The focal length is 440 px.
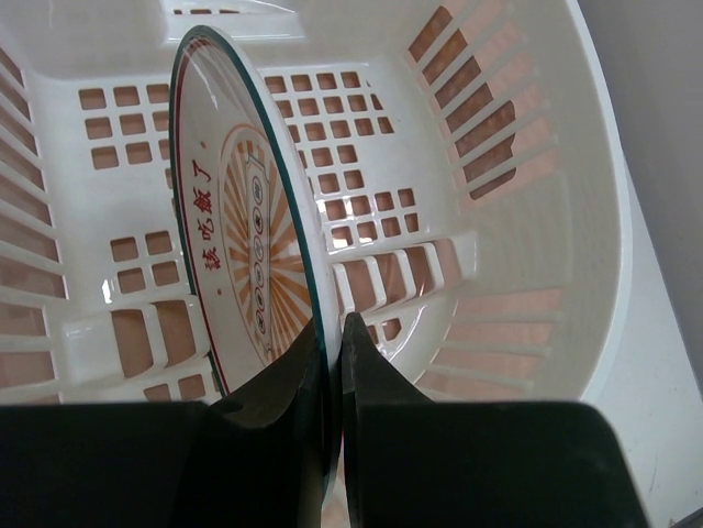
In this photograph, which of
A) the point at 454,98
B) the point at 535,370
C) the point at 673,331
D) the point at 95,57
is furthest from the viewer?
the point at 673,331

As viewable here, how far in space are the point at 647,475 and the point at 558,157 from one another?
34.1 cm

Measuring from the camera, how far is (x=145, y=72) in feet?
1.01

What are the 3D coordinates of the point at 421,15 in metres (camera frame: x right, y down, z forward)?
(0.050, -0.186, 0.319)

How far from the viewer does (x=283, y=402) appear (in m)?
0.08

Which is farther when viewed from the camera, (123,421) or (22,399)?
(22,399)

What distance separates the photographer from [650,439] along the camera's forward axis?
0.42 m

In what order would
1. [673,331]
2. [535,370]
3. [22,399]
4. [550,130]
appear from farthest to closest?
1. [673,331]
2. [550,130]
3. [535,370]
4. [22,399]

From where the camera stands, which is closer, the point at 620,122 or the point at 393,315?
the point at 393,315

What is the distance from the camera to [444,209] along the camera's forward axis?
1.177 feet

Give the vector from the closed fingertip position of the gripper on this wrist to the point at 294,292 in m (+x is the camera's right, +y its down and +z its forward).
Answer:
(-0.018, -0.010, 0.020)

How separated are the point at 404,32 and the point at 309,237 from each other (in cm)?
29.3

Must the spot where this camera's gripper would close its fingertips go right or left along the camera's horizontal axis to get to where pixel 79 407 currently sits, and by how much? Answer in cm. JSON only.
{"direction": "left", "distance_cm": 1.7}

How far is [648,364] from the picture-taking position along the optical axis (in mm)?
433

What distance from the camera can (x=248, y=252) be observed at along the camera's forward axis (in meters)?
0.21

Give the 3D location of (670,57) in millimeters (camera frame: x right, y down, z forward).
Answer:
(334, -220, 452)

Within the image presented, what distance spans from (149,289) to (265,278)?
0.13 metres

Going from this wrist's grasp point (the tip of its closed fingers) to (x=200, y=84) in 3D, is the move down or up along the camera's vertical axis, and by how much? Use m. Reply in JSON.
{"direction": "up", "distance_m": 0.097}

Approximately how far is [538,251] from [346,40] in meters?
0.22

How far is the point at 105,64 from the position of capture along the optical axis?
0.29 metres

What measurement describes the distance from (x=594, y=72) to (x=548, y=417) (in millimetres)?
263

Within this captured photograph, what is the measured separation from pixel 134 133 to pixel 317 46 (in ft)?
0.50

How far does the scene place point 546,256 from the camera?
0.26m

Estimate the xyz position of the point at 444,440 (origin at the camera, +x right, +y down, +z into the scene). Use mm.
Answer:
(7, 13, 32)

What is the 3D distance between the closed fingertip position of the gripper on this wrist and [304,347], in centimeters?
4.0

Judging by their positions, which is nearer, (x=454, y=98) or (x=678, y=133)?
(x=454, y=98)

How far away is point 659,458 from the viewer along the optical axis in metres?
0.42
